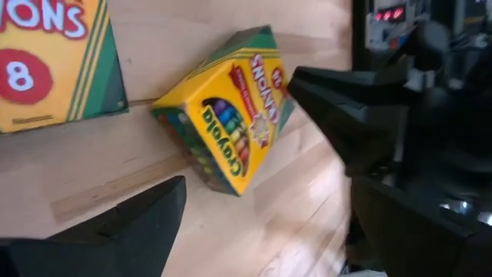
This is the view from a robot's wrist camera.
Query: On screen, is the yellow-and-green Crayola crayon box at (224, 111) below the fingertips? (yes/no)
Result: no
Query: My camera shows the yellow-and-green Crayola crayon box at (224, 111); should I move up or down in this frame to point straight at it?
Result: up
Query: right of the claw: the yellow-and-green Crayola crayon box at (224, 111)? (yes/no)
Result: no
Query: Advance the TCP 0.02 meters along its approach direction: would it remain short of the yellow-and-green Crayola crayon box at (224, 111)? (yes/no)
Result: yes
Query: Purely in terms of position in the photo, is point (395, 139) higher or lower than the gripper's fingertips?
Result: higher
